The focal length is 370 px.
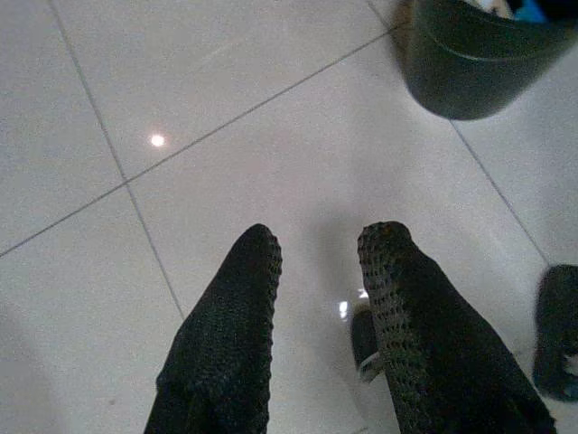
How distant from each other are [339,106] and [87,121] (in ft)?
1.659

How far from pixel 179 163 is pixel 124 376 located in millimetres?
403

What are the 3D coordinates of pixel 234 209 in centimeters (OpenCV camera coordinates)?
(-10.5, -1.8, 67.1)

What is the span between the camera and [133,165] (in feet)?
2.313

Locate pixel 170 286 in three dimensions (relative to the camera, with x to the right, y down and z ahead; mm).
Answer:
(-222, 123, 668)

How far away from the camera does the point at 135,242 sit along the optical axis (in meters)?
0.689

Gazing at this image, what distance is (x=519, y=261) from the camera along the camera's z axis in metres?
0.594

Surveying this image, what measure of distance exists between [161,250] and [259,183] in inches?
8.68

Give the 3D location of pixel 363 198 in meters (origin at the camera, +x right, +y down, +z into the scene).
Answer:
(0.127, -0.036, 0.643)

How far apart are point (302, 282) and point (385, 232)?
0.557m

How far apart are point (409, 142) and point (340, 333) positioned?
353 mm

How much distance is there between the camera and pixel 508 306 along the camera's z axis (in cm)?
59.0

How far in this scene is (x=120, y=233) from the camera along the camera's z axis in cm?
69.6

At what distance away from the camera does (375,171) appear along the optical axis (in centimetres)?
64.8

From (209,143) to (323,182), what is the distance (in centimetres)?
23.0

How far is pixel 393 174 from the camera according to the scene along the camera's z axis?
64.4 centimetres

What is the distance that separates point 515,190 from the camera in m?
0.608

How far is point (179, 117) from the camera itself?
0.709m
